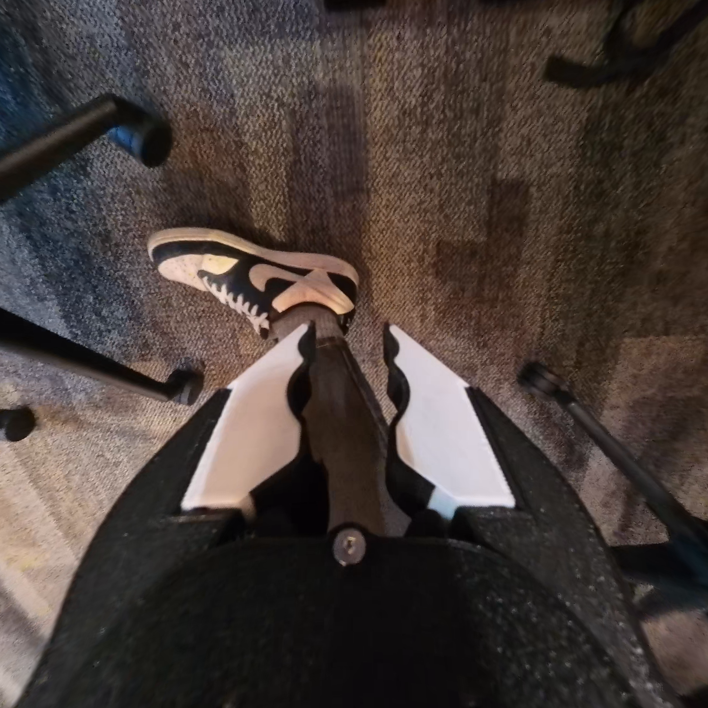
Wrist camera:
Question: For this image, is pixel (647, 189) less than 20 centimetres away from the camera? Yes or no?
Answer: No

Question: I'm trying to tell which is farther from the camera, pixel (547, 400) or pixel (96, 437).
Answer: Farther: pixel (96, 437)

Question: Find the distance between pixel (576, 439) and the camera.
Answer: It's about 58.6 centimetres away.

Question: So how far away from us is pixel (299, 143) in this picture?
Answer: That's 40.9 centimetres.

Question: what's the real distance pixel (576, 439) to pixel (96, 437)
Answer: Approximately 98.4 centimetres.

